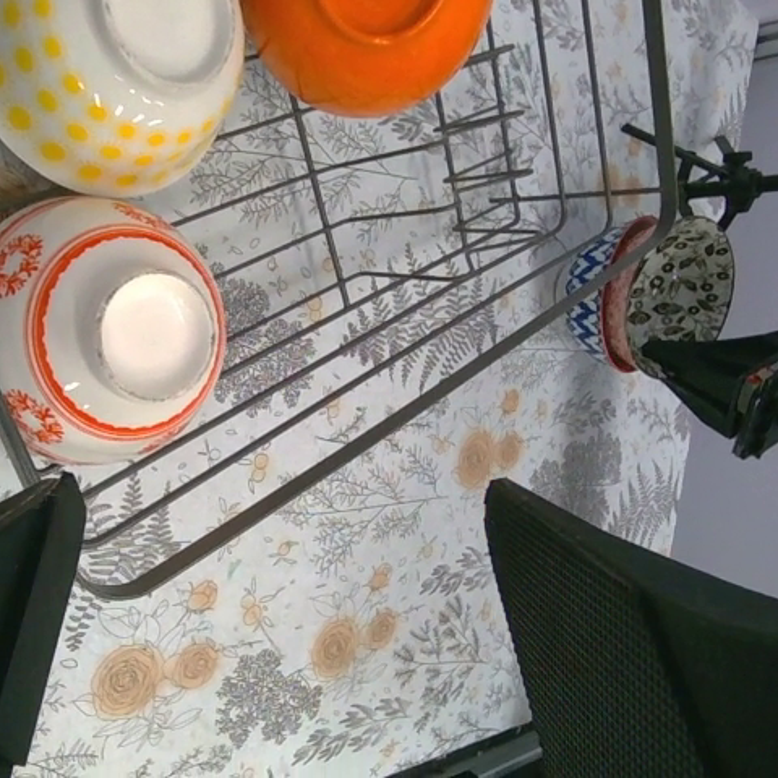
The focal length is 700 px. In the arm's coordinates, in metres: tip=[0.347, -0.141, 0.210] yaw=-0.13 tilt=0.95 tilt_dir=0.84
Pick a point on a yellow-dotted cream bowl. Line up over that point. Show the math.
Yellow-dotted cream bowl: at (101, 76)
Where the gripper would land: (53, 409)
Offset right in the picture ~ 0.018 m
Offset up in the picture ~ 0.117 m
Picture right, in the arm's axes = (cos(yaw), sin(yaw)) = (cos(-0.13), sin(-0.13)) = (0.992, -0.130)
Picture up, in the arm's axes = (-sin(yaw), cos(yaw)) = (0.130, 0.992)
Move = offset right * picture right + offset up * picture up = 0.018 * (0.992, -0.130) + 0.117 * (0.130, 0.992) = (0.033, 0.114) m
Goal = tip + move = (0.347, -0.141) + (0.033, 0.114) = (0.380, -0.027) m
Distance to move = sqrt(0.033**2 + 0.114**2) = 0.119 m
Lined up before the move (within 0.02 m)? 0.119 >= 0.02, so no
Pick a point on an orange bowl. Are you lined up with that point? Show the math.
Orange bowl: at (363, 55)
Where the gripper would land: (53, 409)
Offset right in the picture ~ 0.128 m
Offset up in the picture ~ 0.143 m
Picture right, in the arm's axes = (cos(yaw), sin(yaw)) = (cos(-0.13), sin(-0.13)) = (0.992, -0.130)
Picture up, in the arm's axes = (-sin(yaw), cos(yaw)) = (0.130, 0.992)
Move = offset right * picture right + offset up * picture up = 0.128 * (0.992, -0.130) + 0.143 * (0.130, 0.992) = (0.146, 0.125) m
Goal = tip + move = (0.347, -0.141) + (0.146, 0.125) = (0.493, -0.016) m
Distance to move = sqrt(0.146**2 + 0.125**2) = 0.192 m
Lined up (within 0.02 m)? 0.192 >= 0.02, so no
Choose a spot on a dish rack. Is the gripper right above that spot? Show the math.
Dish rack: at (478, 227)
Where the gripper would land: (53, 409)
Offset right in the picture ~ 0.325 m
Offset up in the picture ~ 0.092 m
Picture right, in the arm's axes = (cos(yaw), sin(yaw)) = (cos(-0.13), sin(-0.13)) = (0.992, -0.130)
Picture up, in the arm's axes = (-sin(yaw), cos(yaw)) = (0.130, 0.992)
Move = offset right * picture right + offset up * picture up = 0.325 * (0.992, -0.130) + 0.092 * (0.130, 0.992) = (0.334, 0.049) m
Goal = tip + move = (0.347, -0.141) + (0.334, 0.049) = (0.681, -0.092) m
Distance to move = sqrt(0.334**2 + 0.049**2) = 0.338 m
Lined up (within 0.02 m)? 0.338 >= 0.02, so no
